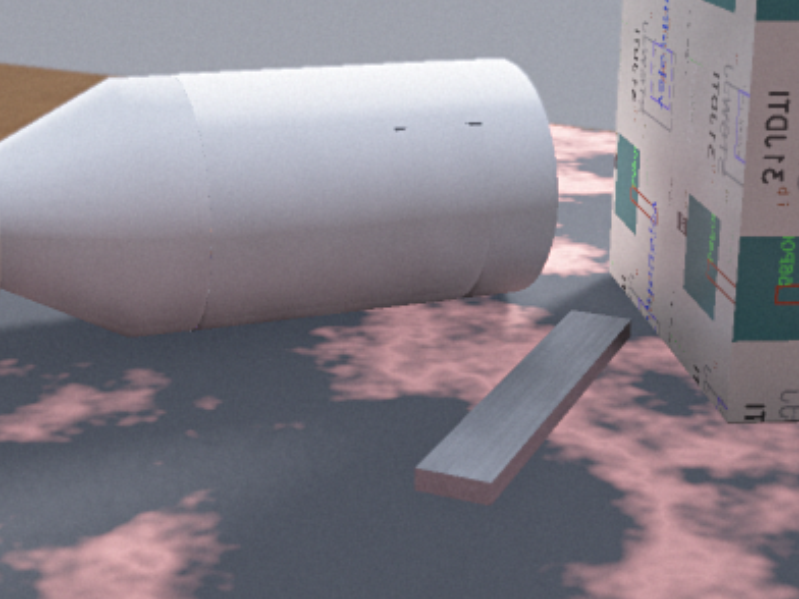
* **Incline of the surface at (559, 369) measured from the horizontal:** 0°
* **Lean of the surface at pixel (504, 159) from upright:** 23°
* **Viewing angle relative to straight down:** 71°
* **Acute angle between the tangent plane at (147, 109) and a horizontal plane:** 29°
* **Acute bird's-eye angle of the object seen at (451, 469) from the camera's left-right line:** 67°
